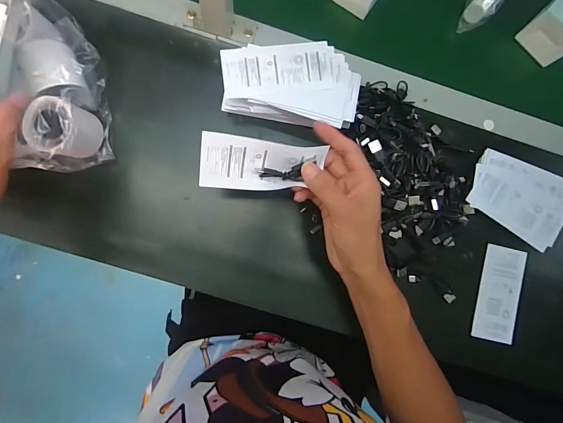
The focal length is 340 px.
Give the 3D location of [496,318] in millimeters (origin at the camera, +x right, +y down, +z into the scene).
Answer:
(273, 136, 432)

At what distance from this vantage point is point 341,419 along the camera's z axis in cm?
29.8

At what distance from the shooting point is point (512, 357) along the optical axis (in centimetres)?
49.5

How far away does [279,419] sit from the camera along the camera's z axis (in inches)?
11.41

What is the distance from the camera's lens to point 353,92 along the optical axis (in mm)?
383

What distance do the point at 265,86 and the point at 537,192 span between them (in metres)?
0.36

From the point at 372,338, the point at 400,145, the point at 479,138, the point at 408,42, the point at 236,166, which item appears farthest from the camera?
the point at 408,42

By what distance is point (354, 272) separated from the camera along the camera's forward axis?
12.38 inches

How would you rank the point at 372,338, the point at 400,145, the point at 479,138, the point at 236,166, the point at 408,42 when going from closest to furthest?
the point at 236,166
the point at 372,338
the point at 400,145
the point at 479,138
the point at 408,42

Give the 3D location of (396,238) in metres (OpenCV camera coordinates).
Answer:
(0.141, 0.033, 0.415)

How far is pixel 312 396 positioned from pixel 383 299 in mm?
116

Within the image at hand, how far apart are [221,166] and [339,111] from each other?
153mm

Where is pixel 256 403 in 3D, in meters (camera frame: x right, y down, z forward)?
(-0.023, 0.173, 0.308)

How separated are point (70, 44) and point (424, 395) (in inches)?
21.14

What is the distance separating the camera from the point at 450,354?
1.781 ft

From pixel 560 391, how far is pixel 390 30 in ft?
1.98

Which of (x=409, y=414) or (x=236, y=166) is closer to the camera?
(x=236, y=166)

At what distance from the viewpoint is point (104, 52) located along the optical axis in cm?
41.2

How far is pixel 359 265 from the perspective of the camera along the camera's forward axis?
306mm

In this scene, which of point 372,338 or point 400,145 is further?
point 400,145

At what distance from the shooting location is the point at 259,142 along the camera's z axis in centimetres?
30.9

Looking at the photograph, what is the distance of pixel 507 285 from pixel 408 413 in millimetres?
211
